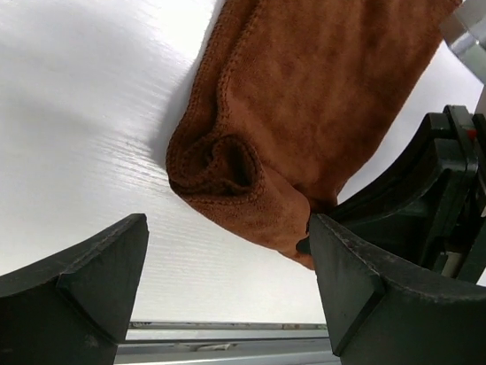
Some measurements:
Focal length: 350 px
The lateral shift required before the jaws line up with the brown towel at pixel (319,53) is 2.2 in to the right.
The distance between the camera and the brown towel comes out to 8.9 in.
